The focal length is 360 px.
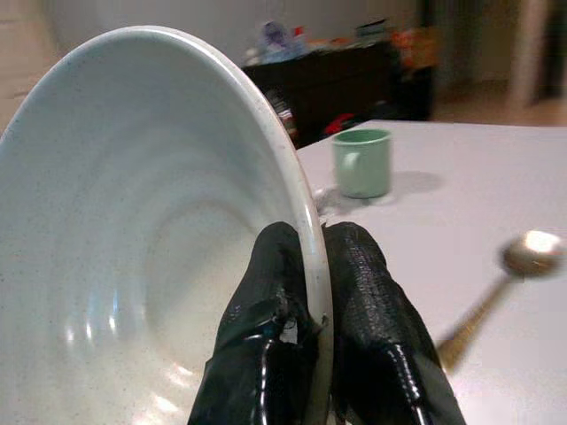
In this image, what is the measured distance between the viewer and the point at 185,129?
122 millimetres

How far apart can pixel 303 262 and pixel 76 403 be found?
0.130 metres

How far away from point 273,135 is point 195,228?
2.92 inches

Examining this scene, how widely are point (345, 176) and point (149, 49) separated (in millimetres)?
400

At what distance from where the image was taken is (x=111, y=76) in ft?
0.380

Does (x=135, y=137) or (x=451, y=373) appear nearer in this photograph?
(x=135, y=137)

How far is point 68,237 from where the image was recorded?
0.152 meters

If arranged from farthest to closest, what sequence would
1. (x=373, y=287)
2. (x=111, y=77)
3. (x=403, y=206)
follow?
(x=403, y=206), (x=111, y=77), (x=373, y=287)

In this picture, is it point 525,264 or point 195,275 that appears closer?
point 195,275

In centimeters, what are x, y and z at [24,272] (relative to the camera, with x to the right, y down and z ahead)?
(-10.9, 2.6, 14.8)

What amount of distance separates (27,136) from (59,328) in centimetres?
8.0

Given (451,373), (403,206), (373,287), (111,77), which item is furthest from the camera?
(403,206)

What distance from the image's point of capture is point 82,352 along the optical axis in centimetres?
14.9

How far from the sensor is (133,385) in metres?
0.140

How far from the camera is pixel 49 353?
0.485ft

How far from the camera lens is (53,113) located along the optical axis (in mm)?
129

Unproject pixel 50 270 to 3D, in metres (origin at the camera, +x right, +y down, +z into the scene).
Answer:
(-0.100, 0.026, 0.152)

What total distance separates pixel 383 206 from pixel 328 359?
16.71 inches

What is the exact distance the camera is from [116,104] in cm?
12.5

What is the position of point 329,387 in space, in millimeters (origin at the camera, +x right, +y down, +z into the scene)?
(8, 32, 64)

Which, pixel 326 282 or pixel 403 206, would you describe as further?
pixel 403 206

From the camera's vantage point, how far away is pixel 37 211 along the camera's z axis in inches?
5.74

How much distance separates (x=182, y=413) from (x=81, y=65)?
124 millimetres
